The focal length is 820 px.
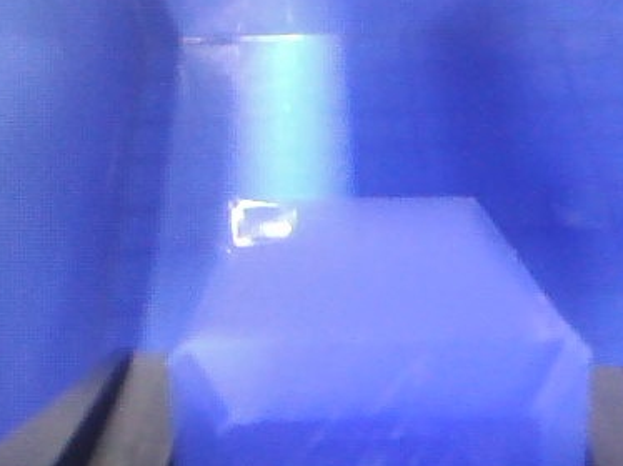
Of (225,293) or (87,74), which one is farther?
(87,74)

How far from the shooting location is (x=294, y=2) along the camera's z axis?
47.5 cm

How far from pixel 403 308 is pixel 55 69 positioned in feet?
0.926

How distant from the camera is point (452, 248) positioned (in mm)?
107

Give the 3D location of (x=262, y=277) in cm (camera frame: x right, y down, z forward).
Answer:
(-0.6, 0.6, 10.3)

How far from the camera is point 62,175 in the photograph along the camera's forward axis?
13.45 inches

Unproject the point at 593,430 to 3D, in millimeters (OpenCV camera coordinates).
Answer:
(32, 23, 93)

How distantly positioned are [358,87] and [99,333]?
203mm

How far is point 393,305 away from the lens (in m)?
0.093

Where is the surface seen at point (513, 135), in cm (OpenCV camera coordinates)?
(11.0, -5.3, 44.2)

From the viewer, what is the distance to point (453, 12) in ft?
1.578

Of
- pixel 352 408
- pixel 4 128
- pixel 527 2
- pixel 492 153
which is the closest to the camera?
pixel 352 408

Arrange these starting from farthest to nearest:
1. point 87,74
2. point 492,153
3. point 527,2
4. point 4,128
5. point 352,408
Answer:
1. point 527,2
2. point 492,153
3. point 87,74
4. point 4,128
5. point 352,408

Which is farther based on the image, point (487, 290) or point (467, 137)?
point (467, 137)

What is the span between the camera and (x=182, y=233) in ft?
1.336

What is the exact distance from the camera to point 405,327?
88 millimetres

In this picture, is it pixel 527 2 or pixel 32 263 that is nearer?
pixel 32 263

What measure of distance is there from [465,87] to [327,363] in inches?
15.88

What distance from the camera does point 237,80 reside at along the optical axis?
47.6 centimetres

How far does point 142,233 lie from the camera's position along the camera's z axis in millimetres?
406

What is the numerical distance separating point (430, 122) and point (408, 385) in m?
0.380
